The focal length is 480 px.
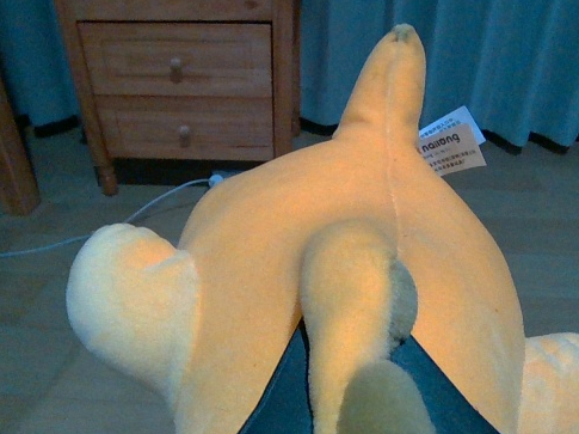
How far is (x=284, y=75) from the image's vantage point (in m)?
1.035

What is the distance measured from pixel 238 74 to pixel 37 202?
57.7 centimetres

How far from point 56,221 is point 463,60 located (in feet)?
3.641

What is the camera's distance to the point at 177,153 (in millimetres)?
1136

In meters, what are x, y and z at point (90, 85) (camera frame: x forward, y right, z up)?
(1.044, -0.441, 0.291)

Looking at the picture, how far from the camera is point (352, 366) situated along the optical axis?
0.069m

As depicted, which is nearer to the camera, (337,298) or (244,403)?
(337,298)

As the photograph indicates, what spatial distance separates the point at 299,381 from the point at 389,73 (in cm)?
14.5

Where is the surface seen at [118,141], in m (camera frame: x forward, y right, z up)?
(1.118, -0.401, 0.178)

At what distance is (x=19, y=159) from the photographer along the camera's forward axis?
1081 millimetres

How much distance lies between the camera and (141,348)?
0.137 metres

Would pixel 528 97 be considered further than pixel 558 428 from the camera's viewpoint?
Yes

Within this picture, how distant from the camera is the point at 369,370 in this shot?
0.222 feet

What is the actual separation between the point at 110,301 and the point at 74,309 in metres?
0.013

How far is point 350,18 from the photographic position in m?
1.202

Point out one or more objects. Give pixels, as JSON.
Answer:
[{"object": "white-and-orange tag", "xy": [448, 148]}, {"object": "yellow-orange plush toy", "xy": [338, 214]}]

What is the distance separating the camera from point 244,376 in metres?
0.107

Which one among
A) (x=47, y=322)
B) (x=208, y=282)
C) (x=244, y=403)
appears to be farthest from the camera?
(x=47, y=322)
